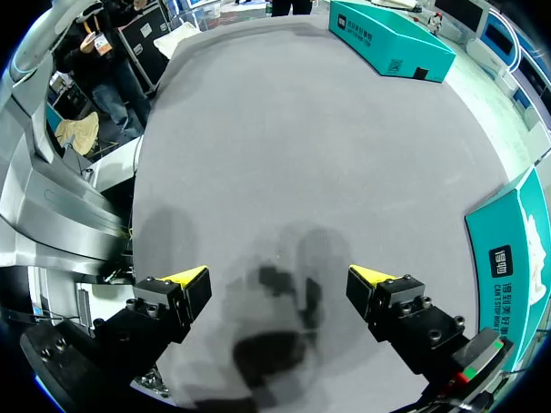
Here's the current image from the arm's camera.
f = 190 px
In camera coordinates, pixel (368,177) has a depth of 27.9cm.
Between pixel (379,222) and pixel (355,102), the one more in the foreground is pixel (379,222).
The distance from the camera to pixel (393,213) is 25.6cm.
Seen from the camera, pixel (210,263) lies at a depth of 25.8cm.
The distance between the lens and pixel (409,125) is 30.7cm.
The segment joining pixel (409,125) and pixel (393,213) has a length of 21.3cm.
